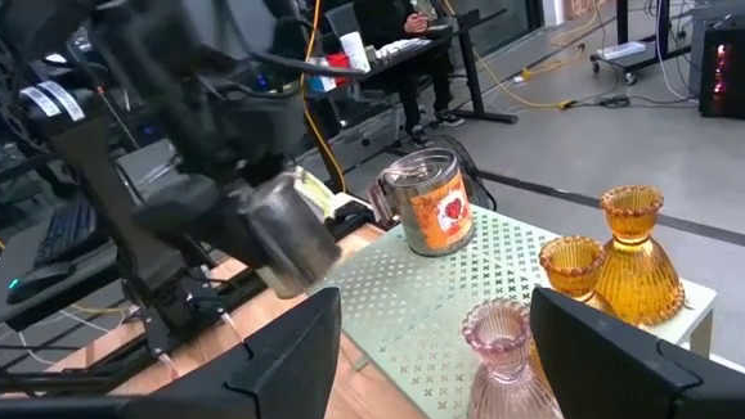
Operator: To pick up the orange label at (x=440, y=206), how wide is it across in cm? A rough figure will do.
Robot: 6 cm.
